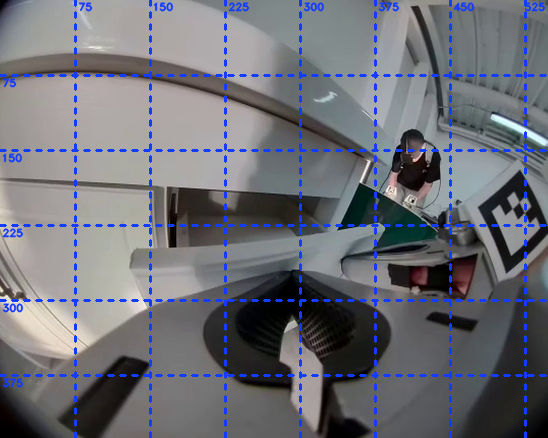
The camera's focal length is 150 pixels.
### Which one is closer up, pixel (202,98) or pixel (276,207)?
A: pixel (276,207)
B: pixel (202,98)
B

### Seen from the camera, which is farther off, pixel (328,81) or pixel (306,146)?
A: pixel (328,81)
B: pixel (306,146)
B

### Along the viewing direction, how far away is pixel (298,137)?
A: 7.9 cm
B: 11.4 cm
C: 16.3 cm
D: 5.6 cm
C

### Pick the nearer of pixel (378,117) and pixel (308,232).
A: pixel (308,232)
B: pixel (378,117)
A

